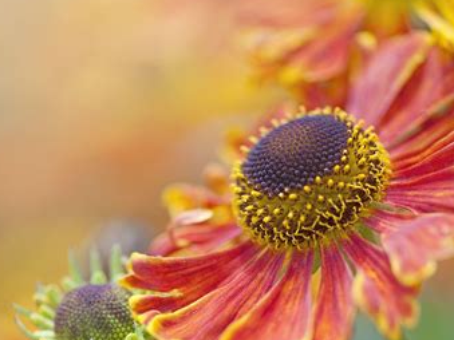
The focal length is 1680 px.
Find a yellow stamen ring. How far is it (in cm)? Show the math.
Location: (308, 178)
Edge pixels: (237, 217), (379, 141)
Apparent size = sqrt((379 - 237)^2 + (217 - 141)^2) = 161 px
Physical size: about 1.9 cm
Distance = focal length * physical size / apparent size = 1680 * 1.9 / 161 = 19.8 cm
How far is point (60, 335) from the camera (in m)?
0.19
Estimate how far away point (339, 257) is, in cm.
19.7
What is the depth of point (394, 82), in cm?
21.2
